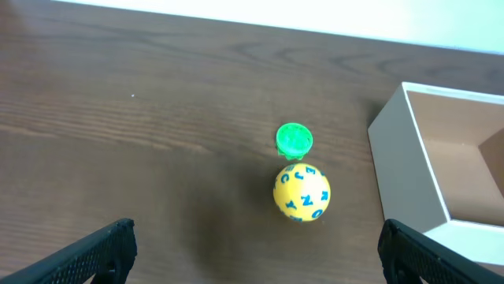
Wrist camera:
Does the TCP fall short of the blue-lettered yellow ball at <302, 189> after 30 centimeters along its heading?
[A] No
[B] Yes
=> [A]
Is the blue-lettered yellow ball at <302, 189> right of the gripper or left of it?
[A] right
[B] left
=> [A]
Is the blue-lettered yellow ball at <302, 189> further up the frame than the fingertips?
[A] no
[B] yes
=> [B]
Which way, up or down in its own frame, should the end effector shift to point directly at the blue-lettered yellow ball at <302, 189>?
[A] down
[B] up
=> [A]
